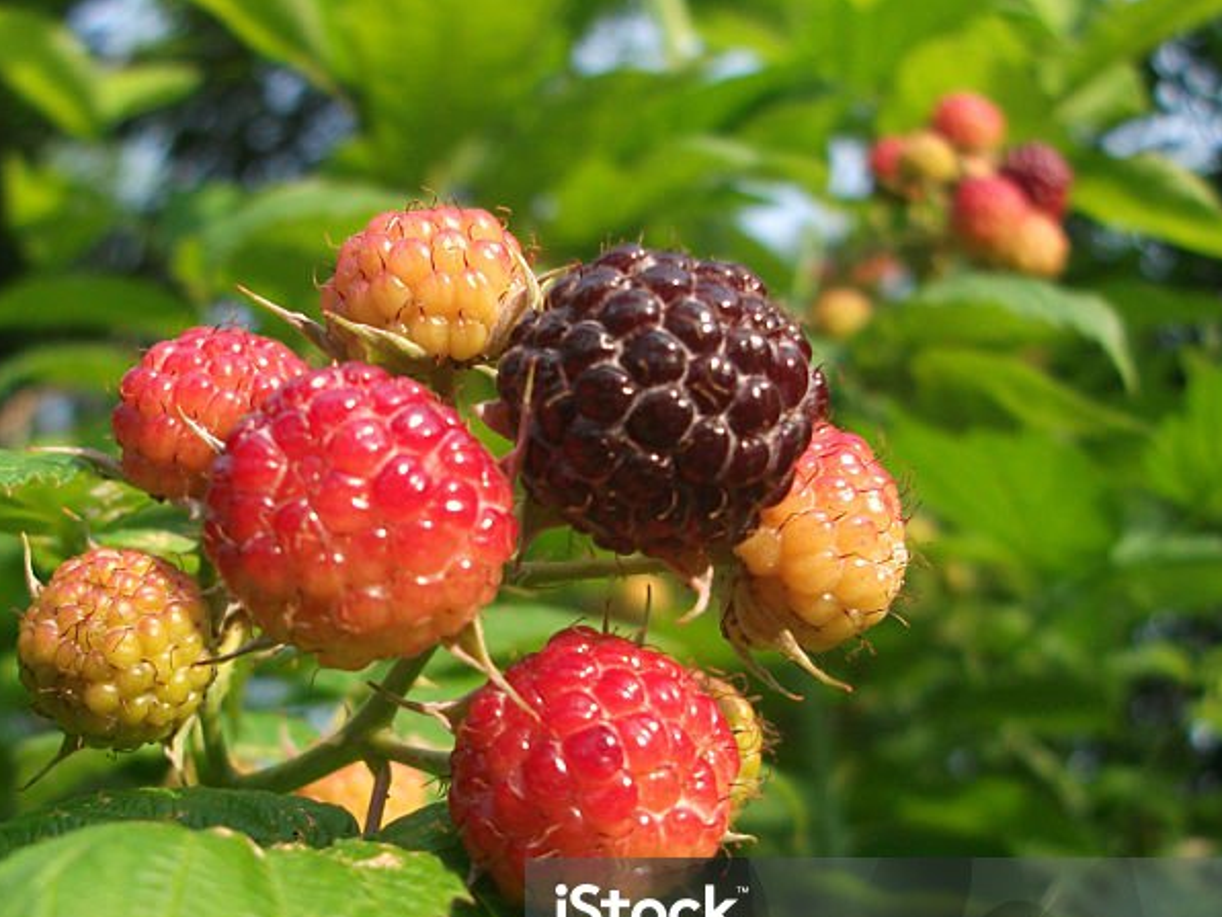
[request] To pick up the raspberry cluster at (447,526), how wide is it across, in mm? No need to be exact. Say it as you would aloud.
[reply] thirty-five millimetres
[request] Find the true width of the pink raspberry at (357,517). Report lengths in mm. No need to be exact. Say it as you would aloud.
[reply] twelve millimetres
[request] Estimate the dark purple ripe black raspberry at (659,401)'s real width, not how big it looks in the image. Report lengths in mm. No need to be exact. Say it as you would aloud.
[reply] thirteen millimetres
